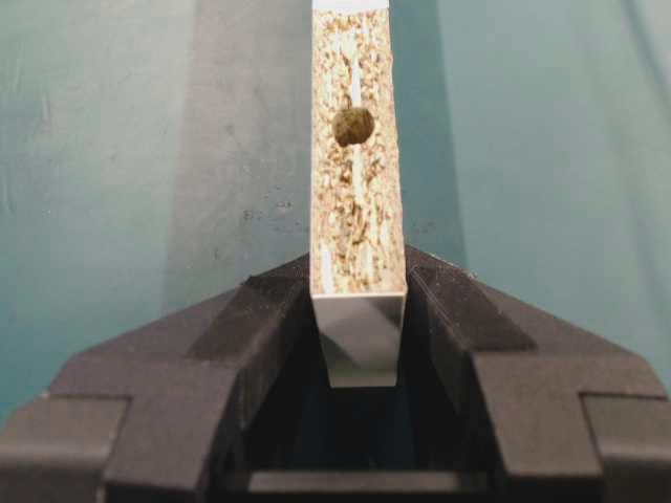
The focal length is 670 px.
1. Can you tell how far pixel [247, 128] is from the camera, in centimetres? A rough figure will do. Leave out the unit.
17
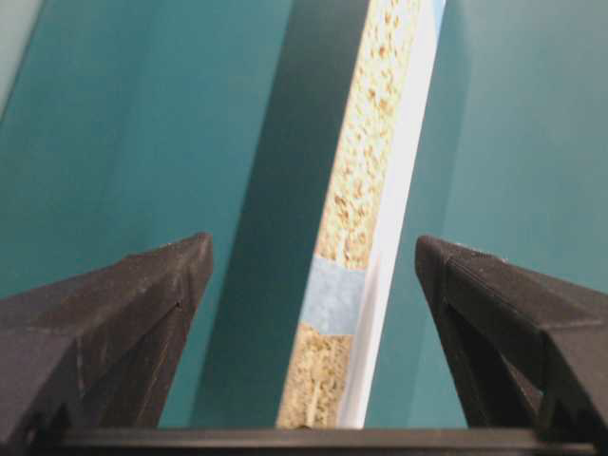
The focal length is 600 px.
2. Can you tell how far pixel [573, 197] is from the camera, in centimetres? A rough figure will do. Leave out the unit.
21
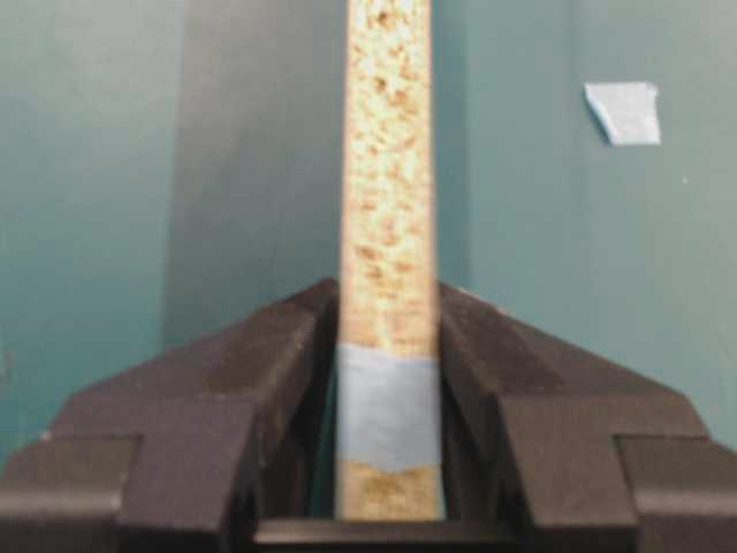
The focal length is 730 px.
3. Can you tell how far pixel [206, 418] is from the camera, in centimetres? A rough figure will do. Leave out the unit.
8
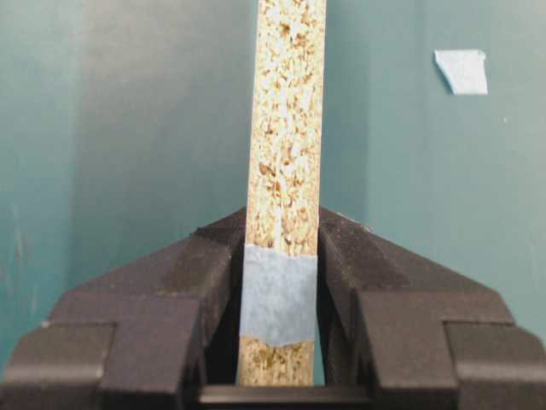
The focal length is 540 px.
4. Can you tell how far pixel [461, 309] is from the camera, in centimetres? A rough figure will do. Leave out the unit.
7
